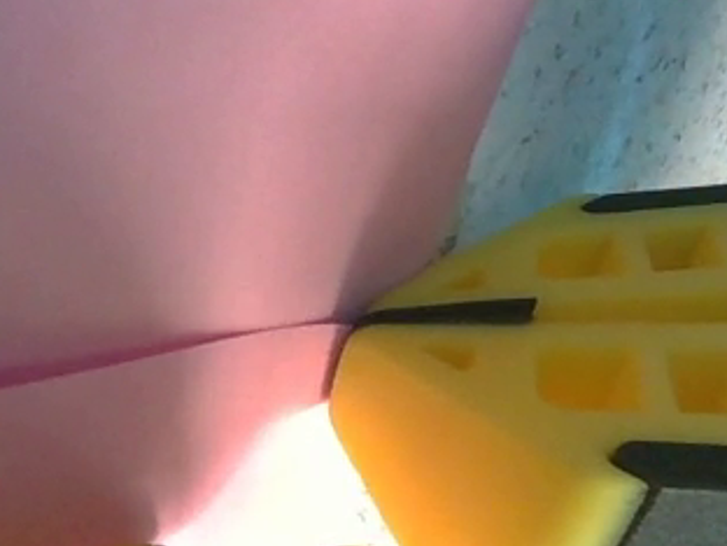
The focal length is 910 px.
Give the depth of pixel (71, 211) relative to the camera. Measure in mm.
71
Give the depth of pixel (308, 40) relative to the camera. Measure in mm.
85
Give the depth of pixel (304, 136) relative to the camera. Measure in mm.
91
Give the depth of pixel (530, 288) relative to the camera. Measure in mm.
113
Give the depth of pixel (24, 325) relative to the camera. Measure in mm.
73
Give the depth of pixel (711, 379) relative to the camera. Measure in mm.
99
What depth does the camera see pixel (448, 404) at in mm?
97
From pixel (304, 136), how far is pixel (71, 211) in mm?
28
